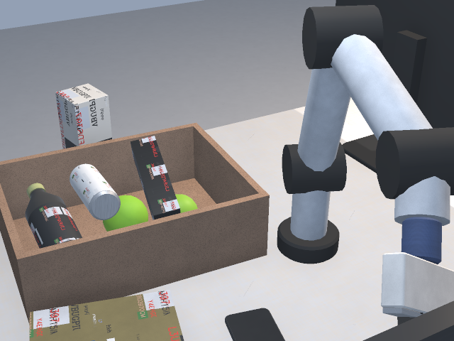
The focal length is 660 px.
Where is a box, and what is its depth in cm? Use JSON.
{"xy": [154, 178], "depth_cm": 112.9}
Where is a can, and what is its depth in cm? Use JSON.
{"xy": [95, 192], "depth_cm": 108.2}
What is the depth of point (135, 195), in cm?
129.4
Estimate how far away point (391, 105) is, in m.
0.788
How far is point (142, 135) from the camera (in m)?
1.261
